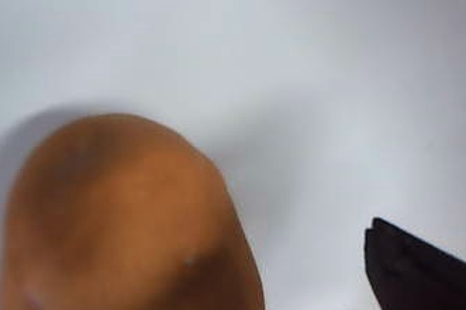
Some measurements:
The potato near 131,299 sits 3cm from the gripper's fingertips.
